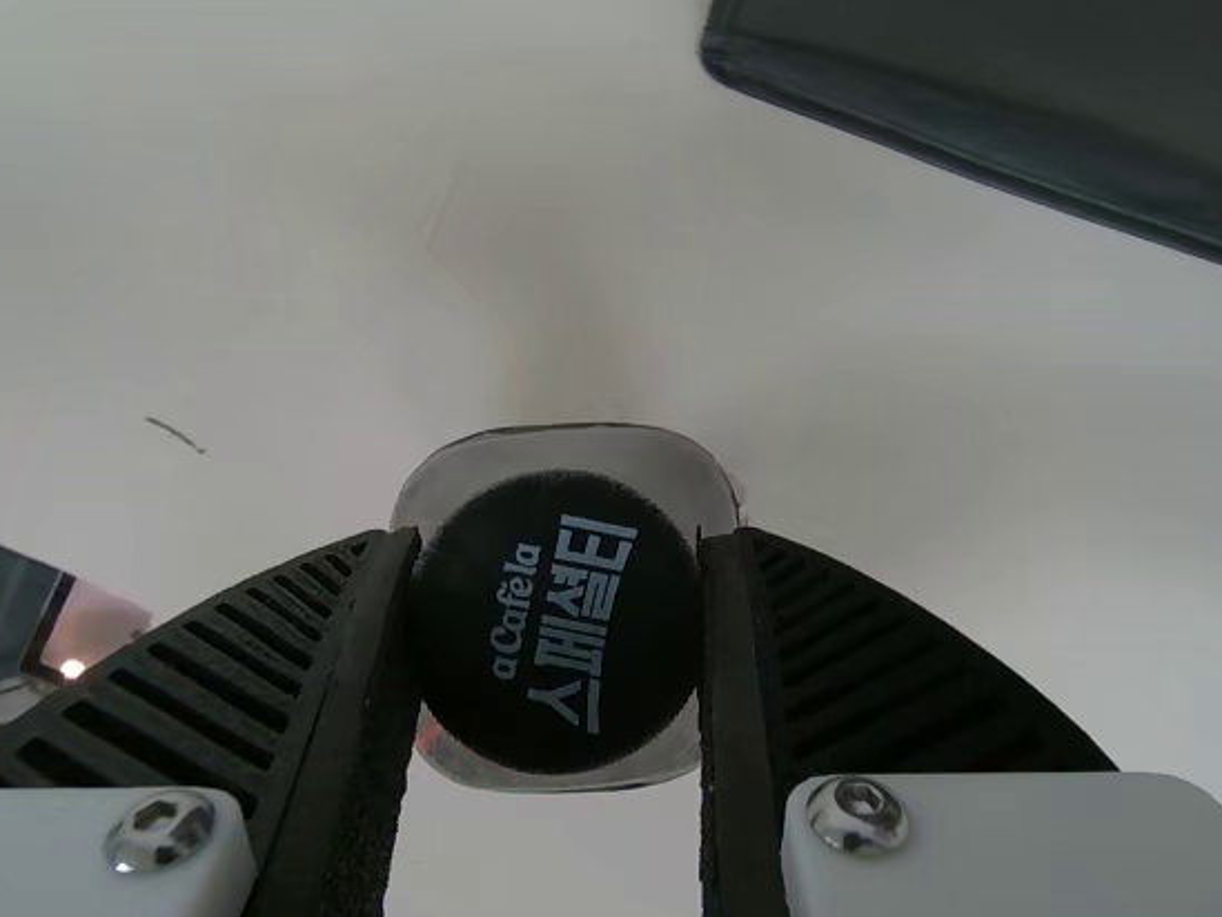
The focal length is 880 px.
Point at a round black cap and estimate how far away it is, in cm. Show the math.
Location: (557, 630)
Endpoints: (547, 472), (560, 770)
Size in pixels = sqrt((560 - 547)^2 + (770 - 472)^2) = 298 px
Real size ≈ 3.7 cm
Distance = focal length * real size / size in pixels = 880 * 3.7 / 298 = 10.9 cm
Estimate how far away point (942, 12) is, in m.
0.241
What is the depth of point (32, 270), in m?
0.292
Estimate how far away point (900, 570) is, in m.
0.287
